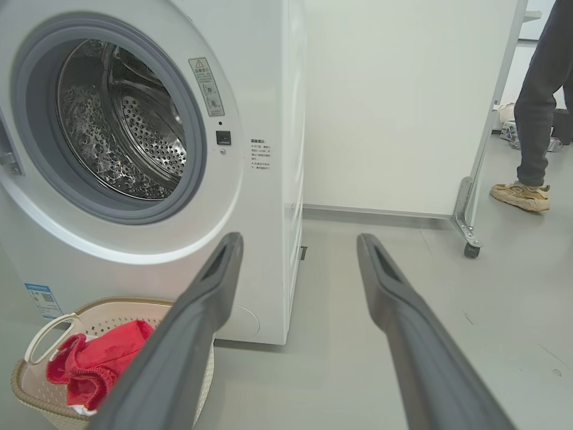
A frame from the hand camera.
Who's farther from the camera here, the spot at x=7, y=50 or the spot at x=511, y=208? Answer in JSON.

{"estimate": "spot at x=511, y=208"}

Give the depth of the spot at x=114, y=199 relative to the camera. [cm] Answer in JSON.

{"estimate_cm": 53.4}

What's the straight distance from the spot at x=280, y=58 over to the spot at x=7, y=50? [cm] Answer in JSON.

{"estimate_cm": 38.3}

What depth would a depth sensor at the camera report for the spot at x=174, y=140? [cm] Answer in JSON.

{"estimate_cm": 74.3}

What's the straight distance from the spot at x=189, y=363 over to the spot at x=511, y=208? [cm] Answer in JSON.

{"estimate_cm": 150.9}

distance from camera to the spot at x=189, y=363? [cm] Answer in JSON.

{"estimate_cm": 6.1}

Which is farther out, the spot at x=280, y=58 or the spot at x=374, y=371? Answer in JSON.

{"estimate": "spot at x=374, y=371"}

